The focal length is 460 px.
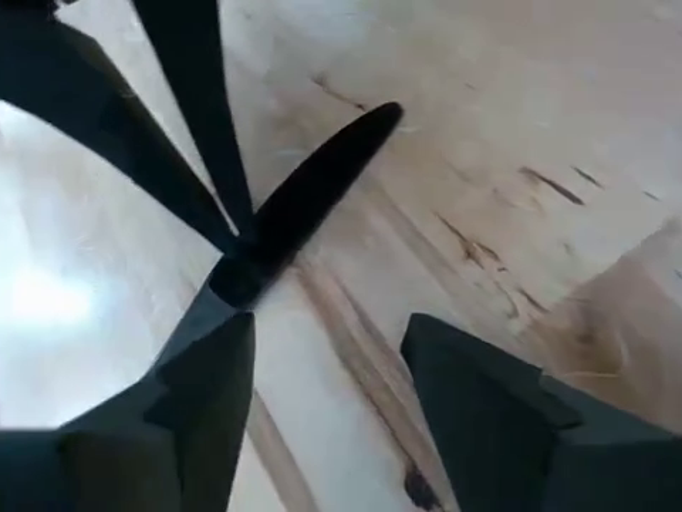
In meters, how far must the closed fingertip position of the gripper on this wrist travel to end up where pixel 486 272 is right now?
0.04

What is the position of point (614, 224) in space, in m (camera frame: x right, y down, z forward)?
(0.061, -0.007, 0.110)

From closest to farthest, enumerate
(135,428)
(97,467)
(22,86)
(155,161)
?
1. (97,467)
2. (135,428)
3. (22,86)
4. (155,161)

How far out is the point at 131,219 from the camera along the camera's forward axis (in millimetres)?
172

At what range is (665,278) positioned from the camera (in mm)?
103

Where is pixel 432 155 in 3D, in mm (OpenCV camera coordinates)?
(25, -28, 132)

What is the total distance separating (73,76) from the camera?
9.1cm

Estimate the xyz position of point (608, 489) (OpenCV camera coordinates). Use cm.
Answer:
(2.9, 2.5, 5.3)

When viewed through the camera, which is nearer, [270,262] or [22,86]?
[22,86]

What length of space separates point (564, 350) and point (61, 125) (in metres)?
0.12

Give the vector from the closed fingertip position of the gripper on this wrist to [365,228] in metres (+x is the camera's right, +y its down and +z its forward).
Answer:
(0.007, -0.027, 0.024)

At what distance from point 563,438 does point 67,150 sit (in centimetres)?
21.9

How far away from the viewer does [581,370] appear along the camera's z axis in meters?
0.10

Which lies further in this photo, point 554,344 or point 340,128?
point 340,128

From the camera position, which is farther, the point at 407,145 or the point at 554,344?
the point at 407,145

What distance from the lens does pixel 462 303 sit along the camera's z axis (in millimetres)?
118

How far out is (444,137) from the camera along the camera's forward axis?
0.434ft

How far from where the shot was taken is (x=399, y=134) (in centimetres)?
13.8

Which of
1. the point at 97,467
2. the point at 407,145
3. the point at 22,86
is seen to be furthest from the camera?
the point at 407,145

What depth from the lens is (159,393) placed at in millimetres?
64

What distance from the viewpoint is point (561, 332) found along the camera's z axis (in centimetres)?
10.8

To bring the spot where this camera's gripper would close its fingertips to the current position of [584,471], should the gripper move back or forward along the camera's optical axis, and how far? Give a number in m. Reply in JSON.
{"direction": "back", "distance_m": 0.053}

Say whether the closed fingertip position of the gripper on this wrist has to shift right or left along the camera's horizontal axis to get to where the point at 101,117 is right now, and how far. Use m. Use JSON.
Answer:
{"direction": "left", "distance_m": 0.052}

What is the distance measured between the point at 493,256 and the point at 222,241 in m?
0.07

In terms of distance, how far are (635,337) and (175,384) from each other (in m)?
0.09

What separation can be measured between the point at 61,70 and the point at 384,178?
85 millimetres

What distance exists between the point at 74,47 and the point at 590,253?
4.70 inches
